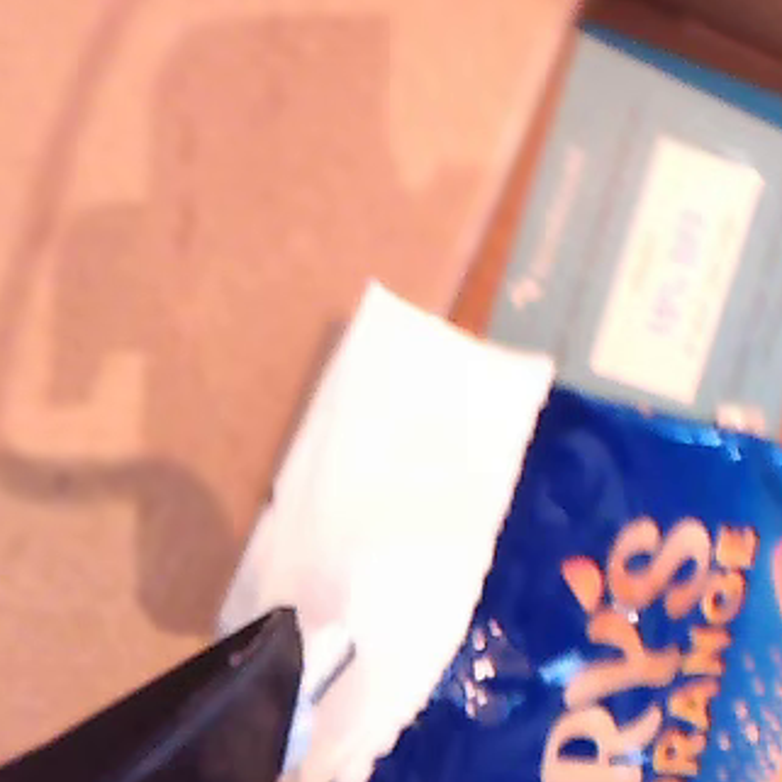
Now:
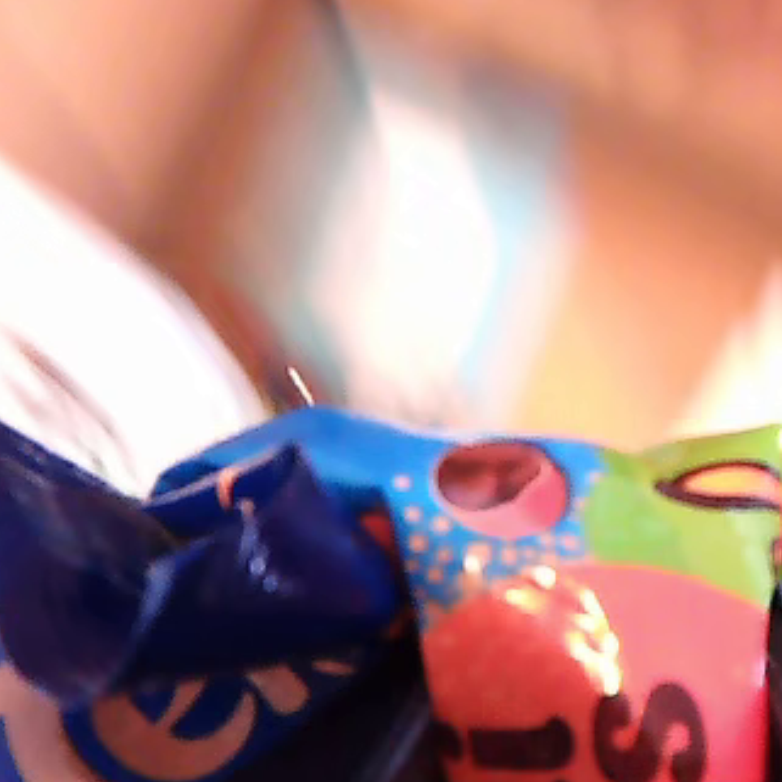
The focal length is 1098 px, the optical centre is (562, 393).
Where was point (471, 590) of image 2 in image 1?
moved
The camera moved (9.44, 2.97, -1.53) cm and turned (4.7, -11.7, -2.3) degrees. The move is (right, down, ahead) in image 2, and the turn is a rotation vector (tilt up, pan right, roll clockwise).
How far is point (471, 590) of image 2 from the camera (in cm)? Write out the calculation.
In image 1: it moved, so can't triangulate
Estimated depth ≈ 9.2 cm
